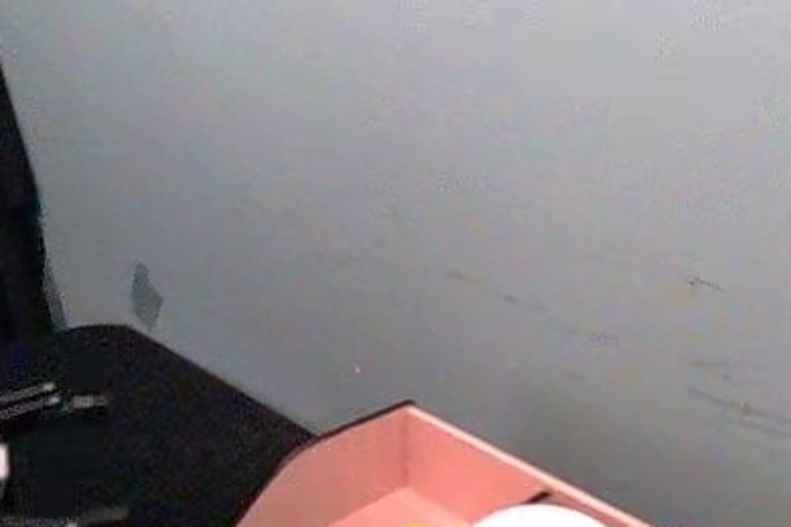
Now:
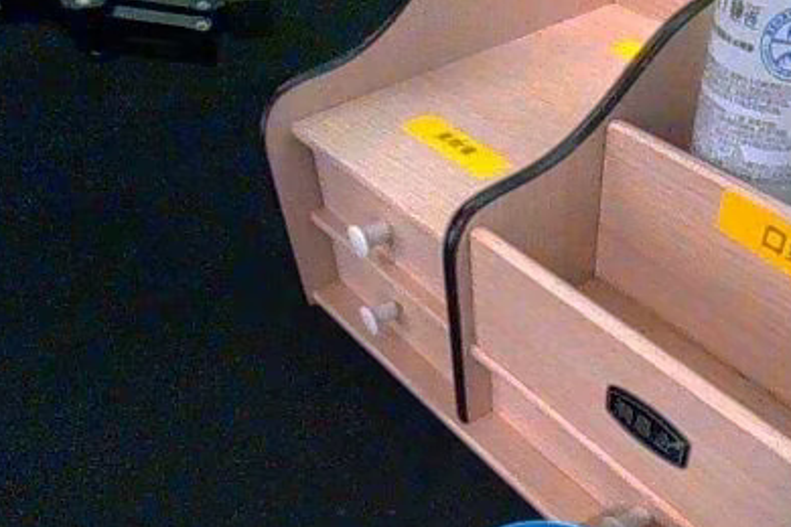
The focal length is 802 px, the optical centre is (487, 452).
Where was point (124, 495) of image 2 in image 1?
out of view
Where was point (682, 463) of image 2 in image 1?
out of view
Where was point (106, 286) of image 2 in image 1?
out of view
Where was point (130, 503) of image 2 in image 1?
out of view
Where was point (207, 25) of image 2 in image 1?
out of view
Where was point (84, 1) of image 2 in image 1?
out of view
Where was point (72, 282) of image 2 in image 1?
out of view
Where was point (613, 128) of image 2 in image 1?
out of view
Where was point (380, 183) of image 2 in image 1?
out of view
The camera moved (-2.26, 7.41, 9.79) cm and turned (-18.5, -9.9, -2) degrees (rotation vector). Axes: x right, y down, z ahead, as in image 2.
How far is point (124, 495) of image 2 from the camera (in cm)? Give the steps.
In image 1: out of view, so can't triangulate
Estimated depth ≈ 29.5 cm
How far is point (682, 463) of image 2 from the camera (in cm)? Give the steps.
In image 1: out of view, so can't triangulate
Estimated depth ≈ 21.1 cm
